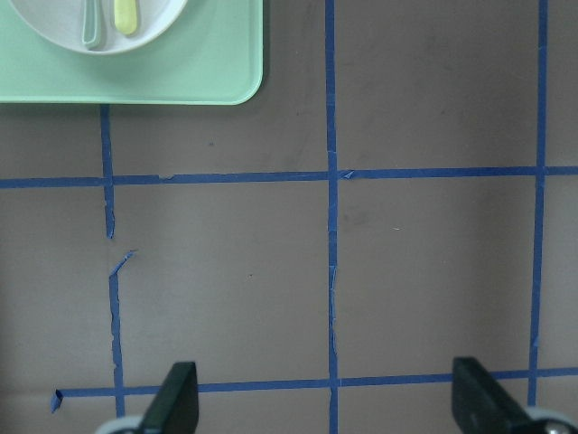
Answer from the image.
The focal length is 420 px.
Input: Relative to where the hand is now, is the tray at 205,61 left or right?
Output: Confirmed: left.
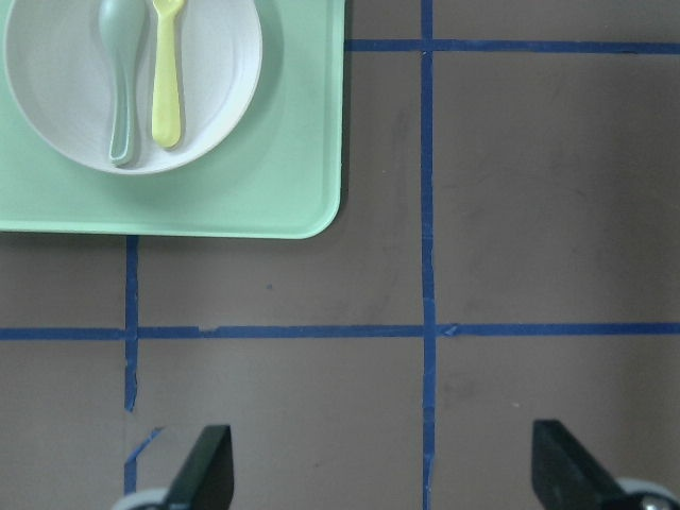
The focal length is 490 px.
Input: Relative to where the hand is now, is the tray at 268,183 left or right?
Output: Confirmed: left.
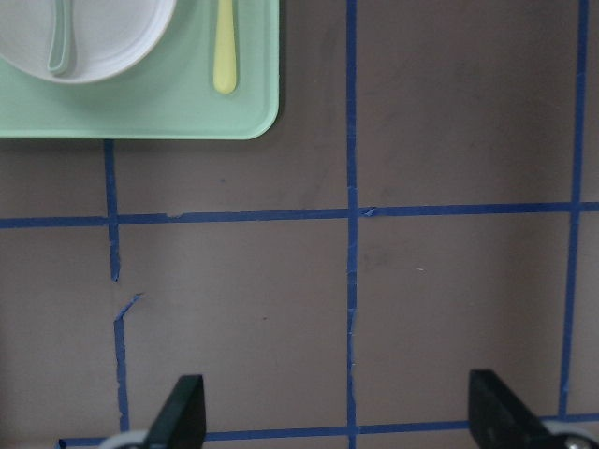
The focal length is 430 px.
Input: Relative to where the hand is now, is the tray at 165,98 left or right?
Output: Confirmed: left.
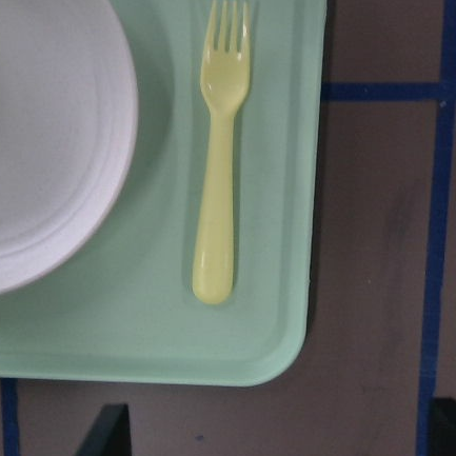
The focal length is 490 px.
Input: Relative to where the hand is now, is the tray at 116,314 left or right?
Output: Confirmed: left.
